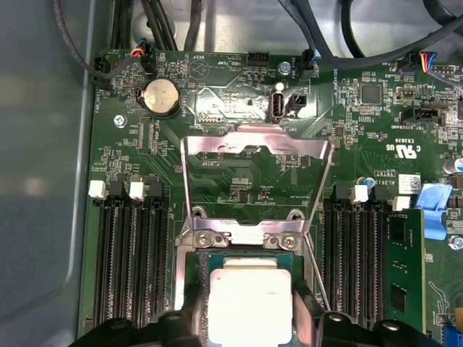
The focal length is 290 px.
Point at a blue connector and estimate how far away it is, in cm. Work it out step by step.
Pixel: (435, 194)
Edges: (428, 238), (435, 183)
Apparent size = √((435 − 428)² + (238 − 183)²) = 55 px
Real size ≈ 3.0 cm
Depth = focal length × real size ÷ apparent size = 290 × 3.0 ÷ 55 = 15.8 cm
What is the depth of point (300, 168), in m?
0.165
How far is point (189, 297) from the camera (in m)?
0.133
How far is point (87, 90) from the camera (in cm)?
16.0
